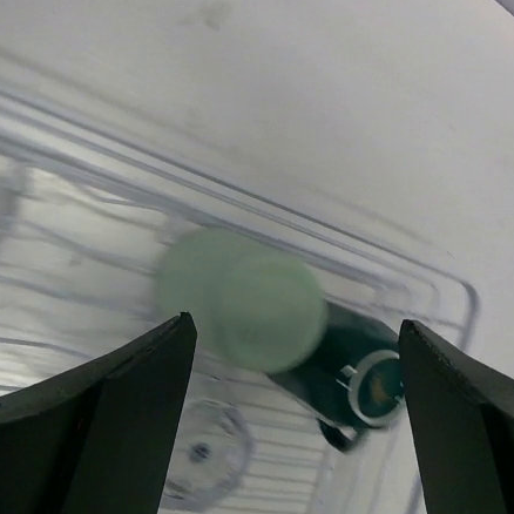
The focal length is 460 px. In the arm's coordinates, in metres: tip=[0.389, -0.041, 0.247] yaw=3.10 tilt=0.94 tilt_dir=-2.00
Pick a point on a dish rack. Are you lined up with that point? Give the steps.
Dish rack: pixel (51, 290)
Going straight down, the gripper lands at: (228, 304)
Offset right in the image ≈ -0.084 m
Offset up in the image ≈ -0.002 m
Image right, in the arm's axes = (cos(yaw), sin(yaw)) = (cos(3.10), sin(3.10)) = (-0.999, 0.042)
Image up, in the arm's axes = (-sin(yaw), cos(yaw)) = (-0.042, -0.999)
Move = offset right · image right + offset up · image up = -0.084 · (-0.999, 0.042) + (-0.002) · (-0.042, -0.999) = (0.084, -0.002) m
New position = tip + move = (0.389, -0.041) + (0.084, -0.002) = (0.473, -0.043) m
Length of the move = √(0.084² + (-0.002)²) = 0.084 m
Lined up (within 0.02 m)? 0.084 ≥ 0.02, so no
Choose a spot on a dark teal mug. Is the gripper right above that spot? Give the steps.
Dark teal mug: pixel (347, 381)
Going straight down, the gripper lands at: (228, 304)
Offset right in the image ≈ 0.079 m
Offset up in the image ≈ -0.052 m
Image right, in the arm's axes = (cos(yaw), sin(yaw)) = (cos(3.10), sin(3.10)) = (-0.999, 0.042)
Image up, in the arm's axes = (-sin(yaw), cos(yaw)) = (-0.042, -0.999)
Move = offset right · image right + offset up · image up = 0.079 · (-0.999, 0.042) + (-0.052) · (-0.042, -0.999) = (-0.077, 0.055) m
New position = tip + move = (0.389, -0.041) + (-0.077, 0.055) = (0.312, 0.014) m
Length of the move = √((-0.077)² + 0.055²) = 0.095 m
Lined up (within 0.02 m)? 0.095 ≥ 0.02, so no
